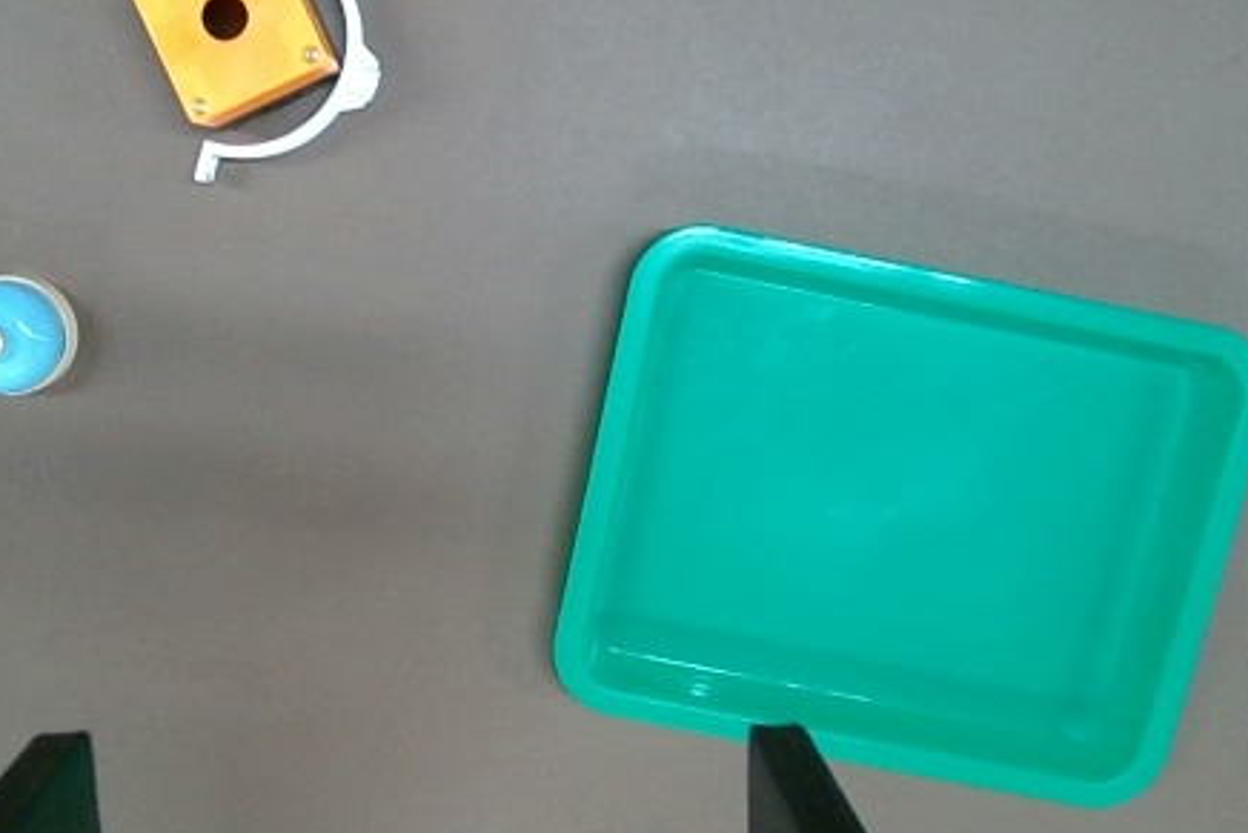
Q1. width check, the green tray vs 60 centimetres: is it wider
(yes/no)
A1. no

